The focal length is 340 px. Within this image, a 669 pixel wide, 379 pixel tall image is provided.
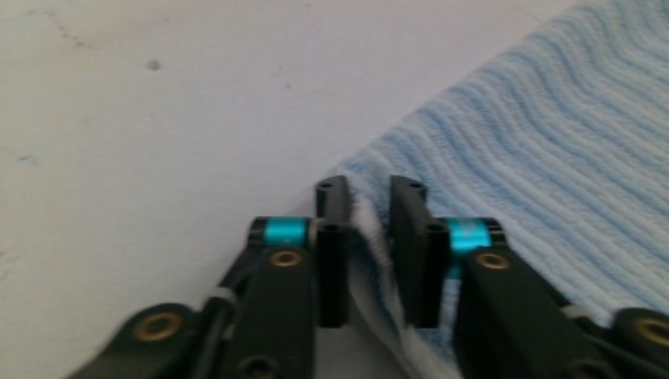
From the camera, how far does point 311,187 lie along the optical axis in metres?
0.124

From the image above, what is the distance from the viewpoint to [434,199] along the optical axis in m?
0.105

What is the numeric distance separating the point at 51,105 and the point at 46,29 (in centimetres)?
5.0

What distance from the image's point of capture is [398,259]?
0.088 m

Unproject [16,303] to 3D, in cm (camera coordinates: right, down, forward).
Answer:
(-8.9, 3.2, 9.5)

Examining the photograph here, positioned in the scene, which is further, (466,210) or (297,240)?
(466,210)

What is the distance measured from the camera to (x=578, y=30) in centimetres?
15.8

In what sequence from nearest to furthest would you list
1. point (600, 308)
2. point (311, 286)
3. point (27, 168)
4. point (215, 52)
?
point (311, 286) → point (600, 308) → point (27, 168) → point (215, 52)

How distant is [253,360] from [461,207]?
3.05 inches

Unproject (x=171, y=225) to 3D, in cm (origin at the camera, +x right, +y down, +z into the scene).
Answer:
(-5.3, 1.2, 11.1)

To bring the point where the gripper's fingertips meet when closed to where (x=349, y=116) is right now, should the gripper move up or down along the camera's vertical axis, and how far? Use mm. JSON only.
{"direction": "up", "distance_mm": 38}

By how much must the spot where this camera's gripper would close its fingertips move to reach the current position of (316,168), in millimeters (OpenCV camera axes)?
(-16, -15, 15)

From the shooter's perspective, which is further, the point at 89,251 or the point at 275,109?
the point at 275,109

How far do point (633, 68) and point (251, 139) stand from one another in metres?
0.183

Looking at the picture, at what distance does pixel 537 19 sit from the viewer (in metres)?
0.196

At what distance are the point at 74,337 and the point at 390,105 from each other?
13.4cm

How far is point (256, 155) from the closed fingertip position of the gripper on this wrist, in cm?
4.7

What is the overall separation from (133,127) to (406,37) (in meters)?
0.134

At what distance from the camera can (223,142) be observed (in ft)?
0.428

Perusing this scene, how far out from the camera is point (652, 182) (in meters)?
0.117

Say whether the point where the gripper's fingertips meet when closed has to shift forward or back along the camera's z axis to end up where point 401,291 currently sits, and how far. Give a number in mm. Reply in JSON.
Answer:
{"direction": "back", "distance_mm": 28}

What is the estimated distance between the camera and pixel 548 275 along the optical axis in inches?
3.66

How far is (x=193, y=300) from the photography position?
0.327ft

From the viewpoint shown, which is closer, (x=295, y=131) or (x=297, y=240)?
(x=297, y=240)

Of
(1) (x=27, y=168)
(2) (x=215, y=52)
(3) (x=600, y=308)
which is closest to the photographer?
(3) (x=600, y=308)

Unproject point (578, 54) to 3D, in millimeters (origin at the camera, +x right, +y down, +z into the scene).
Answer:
(112, -62, 156)

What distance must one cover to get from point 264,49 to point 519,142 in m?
0.118
